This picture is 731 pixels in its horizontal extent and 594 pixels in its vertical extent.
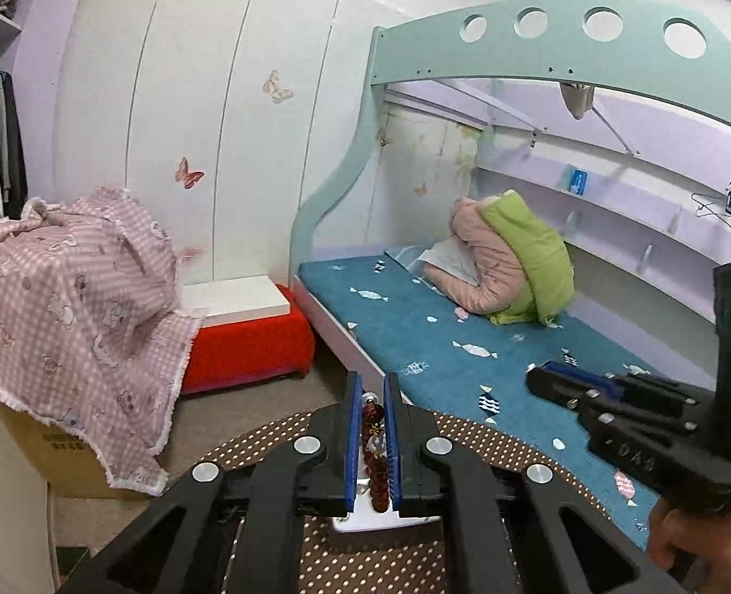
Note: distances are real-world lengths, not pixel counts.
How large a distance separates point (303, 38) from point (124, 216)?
3.357 feet

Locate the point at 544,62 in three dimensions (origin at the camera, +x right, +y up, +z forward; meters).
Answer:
(0.481, 0.640, 0.618)

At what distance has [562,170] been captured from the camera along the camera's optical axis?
142.6 centimetres

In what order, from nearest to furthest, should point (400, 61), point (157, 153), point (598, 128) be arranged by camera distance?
1. point (157, 153)
2. point (400, 61)
3. point (598, 128)

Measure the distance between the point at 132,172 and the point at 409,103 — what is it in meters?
1.325

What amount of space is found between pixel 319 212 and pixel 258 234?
0.304m

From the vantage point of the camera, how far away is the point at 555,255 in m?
1.274

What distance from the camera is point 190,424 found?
42.85 inches

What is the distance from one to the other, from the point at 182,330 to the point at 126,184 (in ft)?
2.080

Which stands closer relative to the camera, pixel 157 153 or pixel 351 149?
pixel 157 153

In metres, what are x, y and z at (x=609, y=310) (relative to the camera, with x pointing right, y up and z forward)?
(1.241, -0.065, 1.336)

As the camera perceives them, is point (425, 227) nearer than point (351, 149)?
No

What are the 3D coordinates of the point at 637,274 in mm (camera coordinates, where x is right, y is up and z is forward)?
(1231, 105, 1106)

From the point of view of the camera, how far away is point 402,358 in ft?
3.385

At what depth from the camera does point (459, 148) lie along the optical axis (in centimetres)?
177.3

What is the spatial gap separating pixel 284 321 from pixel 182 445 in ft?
2.125

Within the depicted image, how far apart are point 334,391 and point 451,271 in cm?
76.5

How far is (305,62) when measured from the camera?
1.135 meters

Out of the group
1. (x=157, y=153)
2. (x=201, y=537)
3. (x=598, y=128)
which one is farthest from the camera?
(x=598, y=128)

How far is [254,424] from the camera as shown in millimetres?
1177

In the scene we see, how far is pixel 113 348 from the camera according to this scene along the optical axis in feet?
2.201

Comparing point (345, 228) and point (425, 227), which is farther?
point (425, 227)

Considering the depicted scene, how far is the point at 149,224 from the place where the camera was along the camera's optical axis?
0.905m
